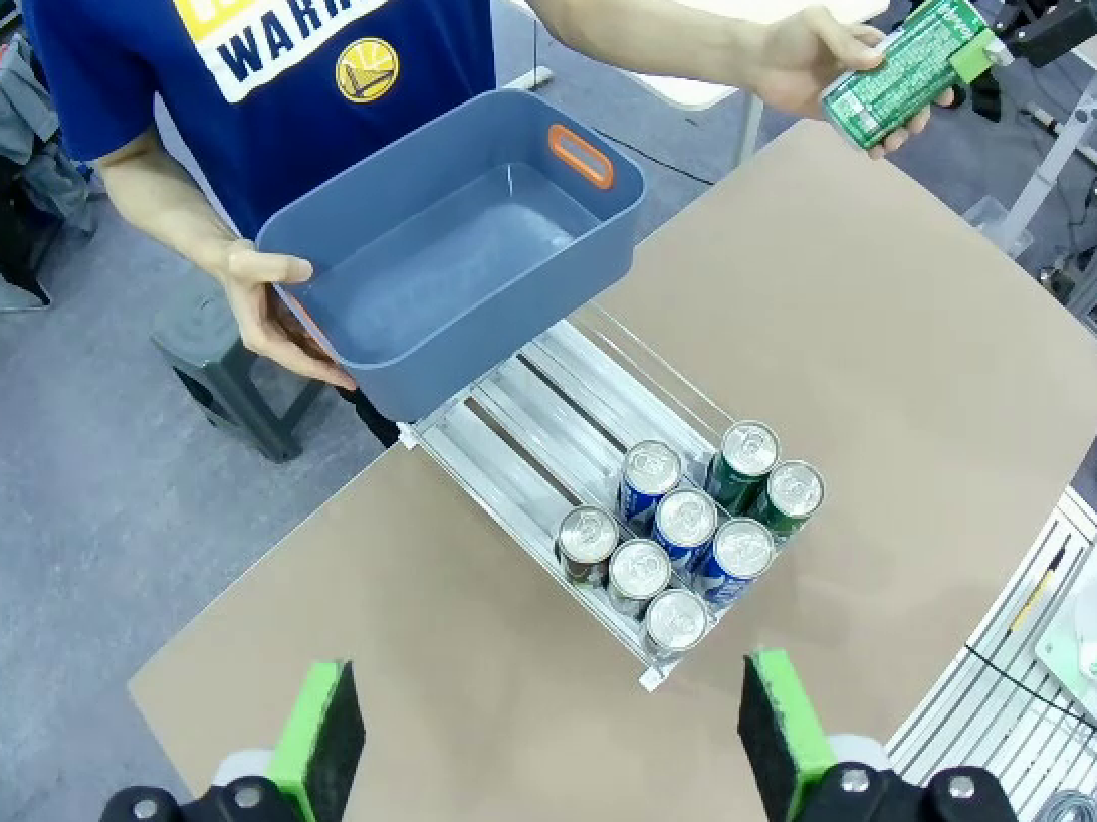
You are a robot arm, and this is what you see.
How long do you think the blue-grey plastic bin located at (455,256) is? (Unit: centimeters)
~29.5 centimeters
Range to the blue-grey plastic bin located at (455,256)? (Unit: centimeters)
~63.5 centimeters
